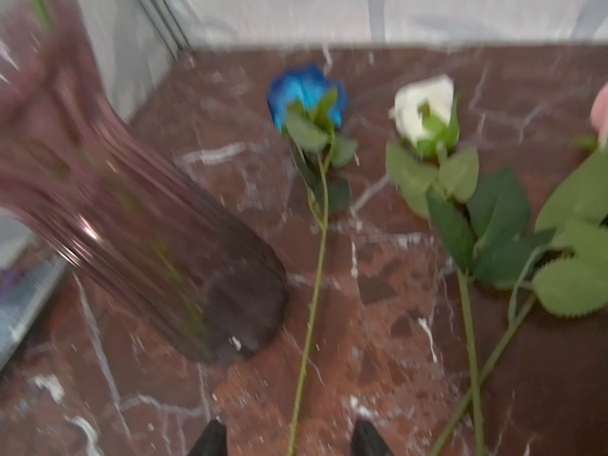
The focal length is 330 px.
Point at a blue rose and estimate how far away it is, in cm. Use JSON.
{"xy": [308, 96], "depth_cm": 31.1}
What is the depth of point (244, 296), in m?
0.225
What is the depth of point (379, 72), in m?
0.369
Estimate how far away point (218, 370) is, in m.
0.266
